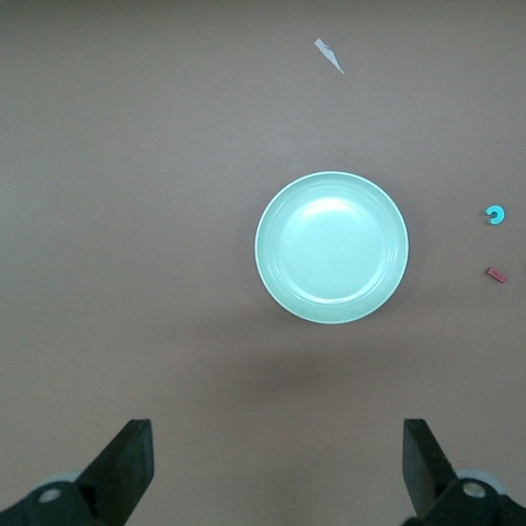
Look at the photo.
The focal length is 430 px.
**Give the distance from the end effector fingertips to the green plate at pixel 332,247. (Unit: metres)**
Around 0.414 m

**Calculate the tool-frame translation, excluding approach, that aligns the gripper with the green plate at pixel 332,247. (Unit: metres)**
Right 0.045 m, up 0.054 m

